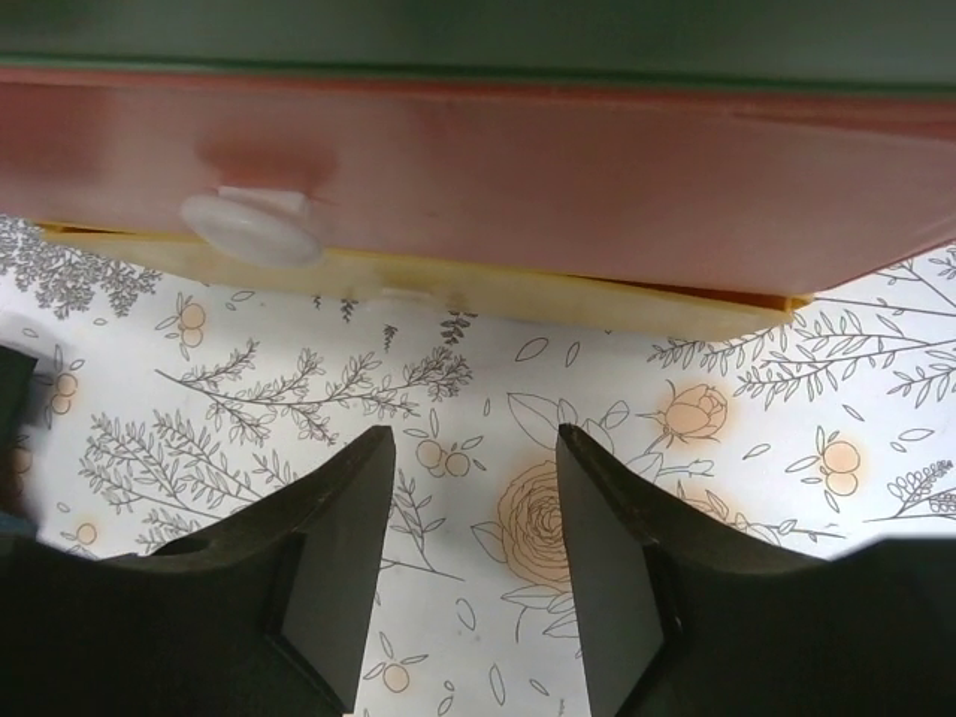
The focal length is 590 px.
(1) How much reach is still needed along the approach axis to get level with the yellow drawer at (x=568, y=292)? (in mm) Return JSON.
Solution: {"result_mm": 19}
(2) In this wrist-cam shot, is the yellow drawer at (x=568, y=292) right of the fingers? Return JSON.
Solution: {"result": true}
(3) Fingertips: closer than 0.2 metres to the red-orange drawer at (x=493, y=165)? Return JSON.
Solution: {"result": true}
